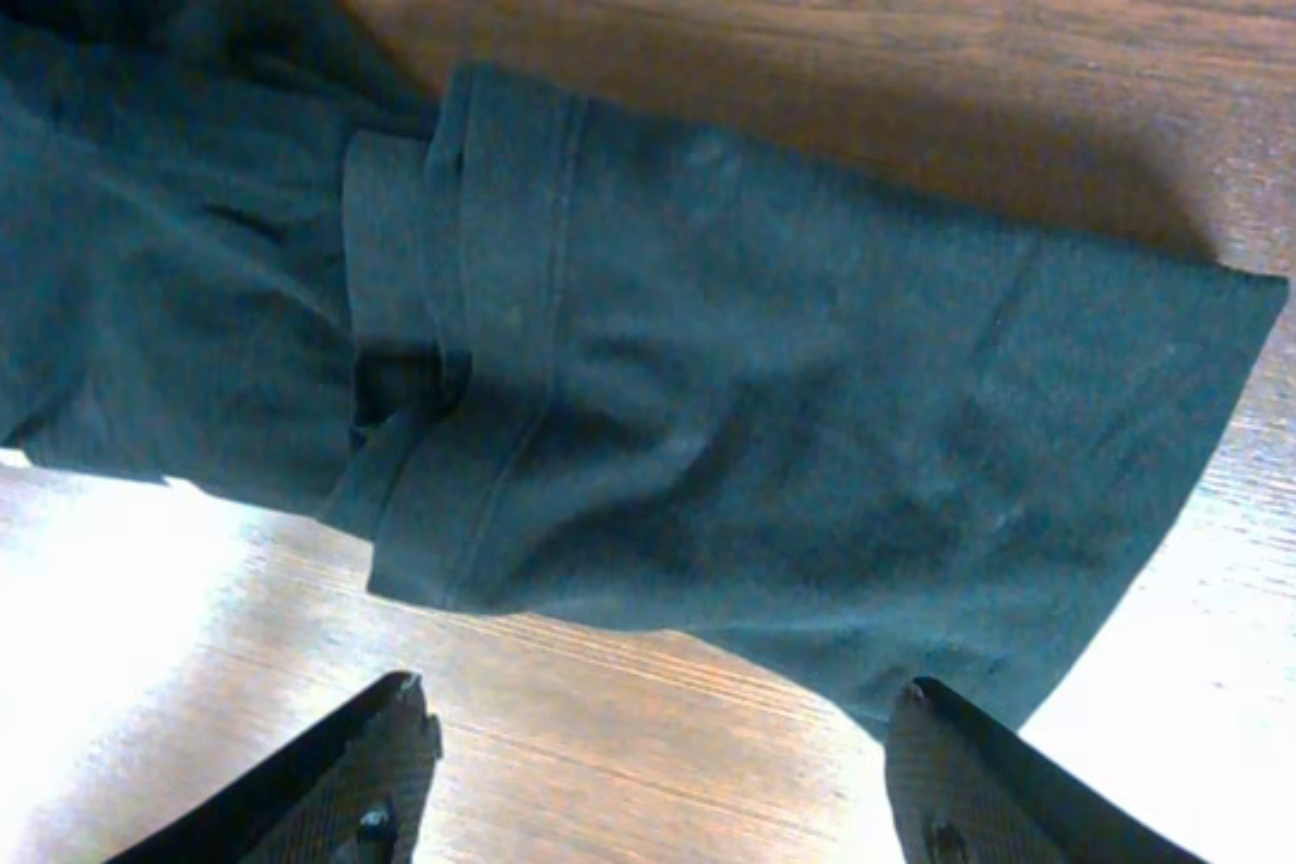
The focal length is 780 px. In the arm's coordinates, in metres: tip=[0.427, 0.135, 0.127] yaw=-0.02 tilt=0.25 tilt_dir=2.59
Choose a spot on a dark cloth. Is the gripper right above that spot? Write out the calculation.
Dark cloth: at (764, 406)
Spot straight below the gripper: (755, 443)
Gap right in the image ≈ 0.002 m
Gap up in the image ≈ 0.009 m
Image right, in the arm's axes = (cos(yaw), sin(yaw)) = (cos(-0.02), sin(-0.02)) = (1.000, -0.020)
Image up, in the arm's axes = (-sin(yaw), cos(yaw)) = (0.020, 1.000)
Move = gap right · image right + gap up · image up = 0.002 · (1.000, -0.020) + 0.009 · (0.020, 1.000) = (0.002, 0.009) m
Target = tip + move = (0.427, 0.135) + (0.002, 0.009) = (0.429, 0.144) m
Length of the move = √(0.002² + 0.009²) = 0.009 m
Lined up (within 0.02 m)? 0.009 < 0.02, so yes
